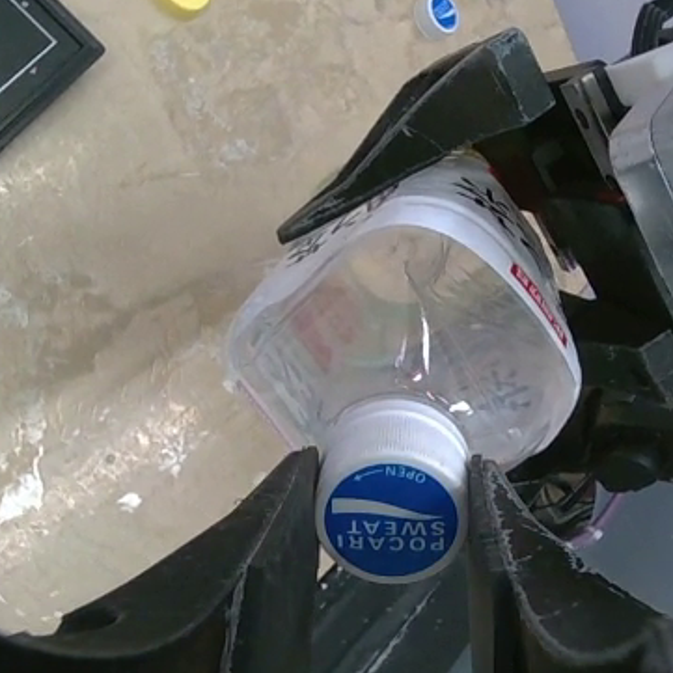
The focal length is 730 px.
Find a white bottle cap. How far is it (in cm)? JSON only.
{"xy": [392, 506], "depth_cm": 12.8}
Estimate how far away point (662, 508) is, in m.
0.659
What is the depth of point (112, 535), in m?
0.339
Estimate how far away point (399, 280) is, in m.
0.173
